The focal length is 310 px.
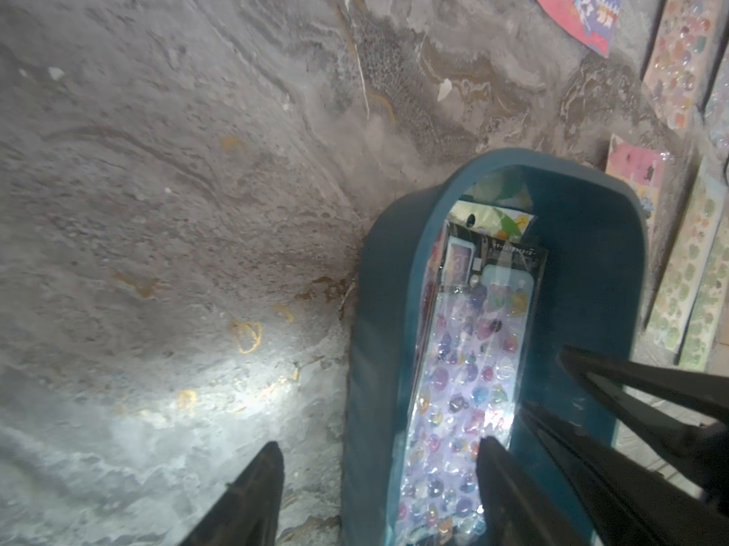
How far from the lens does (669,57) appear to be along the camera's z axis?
10.09 inches

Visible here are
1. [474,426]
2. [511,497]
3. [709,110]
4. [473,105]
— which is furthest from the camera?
[709,110]

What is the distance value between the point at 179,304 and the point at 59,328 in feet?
0.117

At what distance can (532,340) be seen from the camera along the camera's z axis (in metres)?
0.211

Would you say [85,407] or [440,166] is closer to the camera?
[85,407]

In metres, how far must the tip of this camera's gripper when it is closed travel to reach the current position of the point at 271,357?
0.072

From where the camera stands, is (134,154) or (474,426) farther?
(474,426)

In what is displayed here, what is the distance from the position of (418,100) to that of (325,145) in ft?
0.187

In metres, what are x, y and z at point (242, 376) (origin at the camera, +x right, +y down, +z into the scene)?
(-0.054, 0.044, 0.140)

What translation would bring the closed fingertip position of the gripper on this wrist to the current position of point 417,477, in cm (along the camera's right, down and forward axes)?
(2.8, 6.8, 9.4)

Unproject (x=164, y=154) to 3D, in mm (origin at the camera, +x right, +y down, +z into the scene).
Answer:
(-73, -41, 118)

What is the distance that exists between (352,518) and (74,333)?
0.143m

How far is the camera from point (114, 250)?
11.6 centimetres

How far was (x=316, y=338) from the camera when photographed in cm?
15.3

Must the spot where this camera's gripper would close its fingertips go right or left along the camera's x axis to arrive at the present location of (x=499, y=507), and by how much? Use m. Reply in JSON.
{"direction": "right", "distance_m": 0.030}

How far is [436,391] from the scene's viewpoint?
18.3 centimetres

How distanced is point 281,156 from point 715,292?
0.599 metres

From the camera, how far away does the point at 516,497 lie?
66 mm

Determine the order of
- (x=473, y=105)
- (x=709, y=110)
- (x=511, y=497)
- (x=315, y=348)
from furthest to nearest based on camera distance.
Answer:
(x=709, y=110)
(x=473, y=105)
(x=315, y=348)
(x=511, y=497)

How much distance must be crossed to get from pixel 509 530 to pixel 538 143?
21.0 centimetres

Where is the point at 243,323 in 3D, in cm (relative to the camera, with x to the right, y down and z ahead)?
(-5.3, 2.1, 13.8)

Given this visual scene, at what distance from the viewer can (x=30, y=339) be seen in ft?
0.358

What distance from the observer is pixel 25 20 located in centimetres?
9.9

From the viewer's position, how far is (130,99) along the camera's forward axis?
0.112 metres

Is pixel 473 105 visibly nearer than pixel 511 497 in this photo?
No

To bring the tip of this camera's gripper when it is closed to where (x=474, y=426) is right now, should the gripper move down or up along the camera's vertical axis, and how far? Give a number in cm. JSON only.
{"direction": "down", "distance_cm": 4.5}

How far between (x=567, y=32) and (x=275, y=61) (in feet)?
0.646
